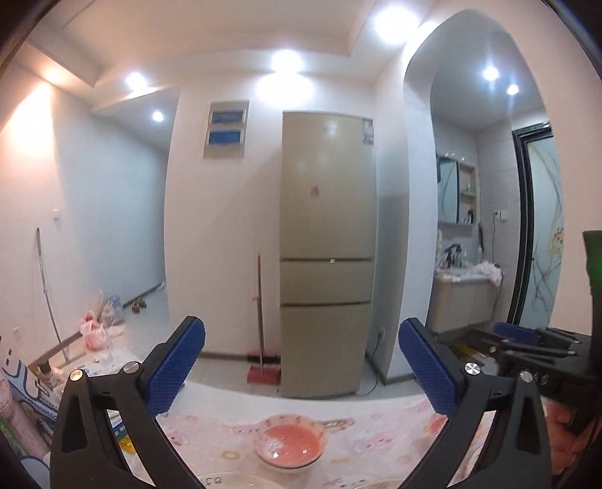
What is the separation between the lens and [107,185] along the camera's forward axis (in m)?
1.976

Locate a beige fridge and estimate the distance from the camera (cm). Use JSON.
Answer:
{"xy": [327, 262], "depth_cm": 121.0}

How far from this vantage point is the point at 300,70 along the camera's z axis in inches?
59.39

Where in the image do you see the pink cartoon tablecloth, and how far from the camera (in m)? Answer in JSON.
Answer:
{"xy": [368, 444], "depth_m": 0.318}

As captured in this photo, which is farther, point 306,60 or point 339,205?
point 306,60

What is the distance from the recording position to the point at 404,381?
1433 millimetres

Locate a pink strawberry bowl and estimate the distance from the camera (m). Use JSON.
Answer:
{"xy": [290, 445], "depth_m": 0.296}

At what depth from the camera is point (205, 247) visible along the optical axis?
5.346ft

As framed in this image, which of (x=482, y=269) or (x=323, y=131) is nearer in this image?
(x=323, y=131)

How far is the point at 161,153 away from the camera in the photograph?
10.427 feet

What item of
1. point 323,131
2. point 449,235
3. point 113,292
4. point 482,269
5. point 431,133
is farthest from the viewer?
point 113,292

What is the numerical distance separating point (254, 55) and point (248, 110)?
1.599 ft

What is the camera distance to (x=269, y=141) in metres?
1.597

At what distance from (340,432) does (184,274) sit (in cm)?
161.7

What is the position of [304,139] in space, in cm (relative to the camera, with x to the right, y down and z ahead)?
(2.6, -59.4, 113.0)

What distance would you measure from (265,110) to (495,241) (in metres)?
2.372

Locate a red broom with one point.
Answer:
(259, 338)

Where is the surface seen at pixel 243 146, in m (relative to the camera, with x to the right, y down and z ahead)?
(-0.429, -0.789, 1.584)

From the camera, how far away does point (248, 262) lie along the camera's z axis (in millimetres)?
1660

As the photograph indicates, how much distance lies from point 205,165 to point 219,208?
14.51 inches

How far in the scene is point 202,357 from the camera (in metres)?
1.706
